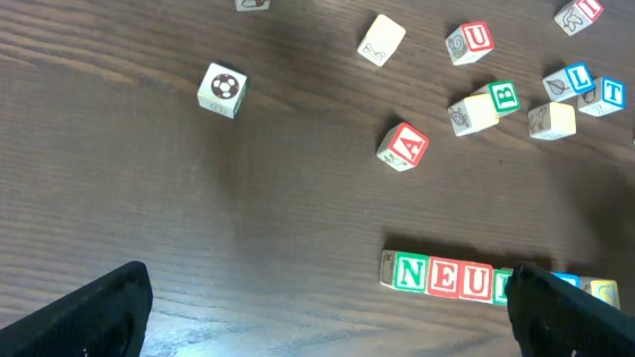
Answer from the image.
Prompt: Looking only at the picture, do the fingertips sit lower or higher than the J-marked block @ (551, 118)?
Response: lower

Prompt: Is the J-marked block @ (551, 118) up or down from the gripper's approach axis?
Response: down

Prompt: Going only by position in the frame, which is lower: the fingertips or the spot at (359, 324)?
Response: the spot at (359, 324)

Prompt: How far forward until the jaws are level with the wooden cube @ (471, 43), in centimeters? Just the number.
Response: 29.7

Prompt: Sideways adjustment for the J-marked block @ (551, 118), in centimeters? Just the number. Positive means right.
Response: 22.3

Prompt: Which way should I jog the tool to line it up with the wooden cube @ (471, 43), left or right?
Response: right

